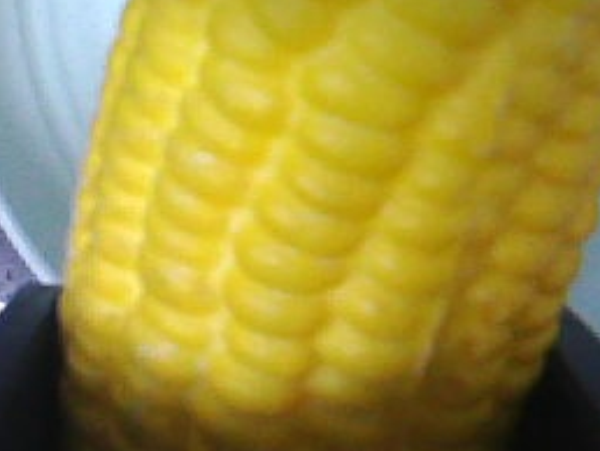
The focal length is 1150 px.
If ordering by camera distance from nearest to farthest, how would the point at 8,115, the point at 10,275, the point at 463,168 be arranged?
the point at 463,168
the point at 8,115
the point at 10,275

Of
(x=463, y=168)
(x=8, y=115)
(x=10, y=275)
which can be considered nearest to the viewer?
(x=463, y=168)

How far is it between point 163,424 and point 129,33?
33 mm

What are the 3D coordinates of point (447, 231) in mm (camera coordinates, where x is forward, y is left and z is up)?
(91, -12, 0)

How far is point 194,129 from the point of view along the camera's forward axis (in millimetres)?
90

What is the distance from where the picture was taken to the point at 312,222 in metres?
0.090

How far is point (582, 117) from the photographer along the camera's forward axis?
0.299ft

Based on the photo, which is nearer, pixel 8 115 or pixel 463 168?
pixel 463 168

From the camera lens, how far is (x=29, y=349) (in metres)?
0.103

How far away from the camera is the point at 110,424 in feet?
0.326

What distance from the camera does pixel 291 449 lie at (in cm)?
9.8

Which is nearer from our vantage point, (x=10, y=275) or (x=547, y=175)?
(x=547, y=175)

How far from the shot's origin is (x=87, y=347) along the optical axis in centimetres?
10.2

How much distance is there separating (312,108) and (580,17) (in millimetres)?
21

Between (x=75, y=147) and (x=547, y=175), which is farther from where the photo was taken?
(x=75, y=147)

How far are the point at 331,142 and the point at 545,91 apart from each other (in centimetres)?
1.7

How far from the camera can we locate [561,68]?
0.087 m

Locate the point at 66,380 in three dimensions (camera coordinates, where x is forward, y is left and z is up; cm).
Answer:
(10.2, 2.0, -1.3)

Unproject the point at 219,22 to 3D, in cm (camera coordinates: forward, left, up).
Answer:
(8.6, 0.6, 1.5)

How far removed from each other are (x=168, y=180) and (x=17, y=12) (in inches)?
5.93

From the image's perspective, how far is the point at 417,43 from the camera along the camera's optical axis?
0.270ft
